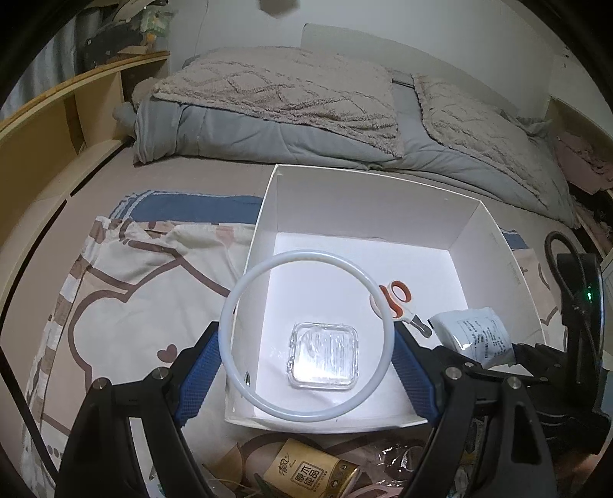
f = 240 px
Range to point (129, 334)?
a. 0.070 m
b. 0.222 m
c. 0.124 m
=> b. 0.222 m
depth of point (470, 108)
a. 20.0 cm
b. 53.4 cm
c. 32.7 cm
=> b. 53.4 cm
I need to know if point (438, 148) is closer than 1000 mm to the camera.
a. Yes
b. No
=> a. Yes
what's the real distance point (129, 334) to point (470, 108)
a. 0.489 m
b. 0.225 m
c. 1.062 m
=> c. 1.062 m
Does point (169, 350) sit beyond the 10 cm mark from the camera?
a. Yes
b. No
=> a. Yes
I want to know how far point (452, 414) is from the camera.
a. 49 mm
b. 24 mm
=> a. 49 mm
